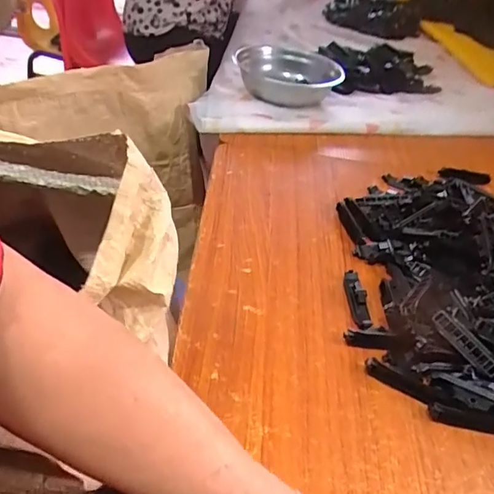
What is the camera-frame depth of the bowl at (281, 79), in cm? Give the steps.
Edge pixels: (232, 58), (345, 78)
True size across the line of sight ≈ 20.8 cm
Size in pixels = √((345 − 232)² + (78 − 58)²) = 115 px
Focal length ≈ 480 px
Depth = focal length × true size / size in pixels = 480 × 20.8 / 115 = 86.8 cm
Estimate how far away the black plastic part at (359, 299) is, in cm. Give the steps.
Edge pixels: (349, 270), (365, 329)
True size across the line of sight ≈ 6.7 cm
Size in pixels = √((365 − 349)² + (329 − 270)²) = 61 px
Depth = focal length × true size / size in pixels = 480 × 6.7 / 61 = 52.7 cm
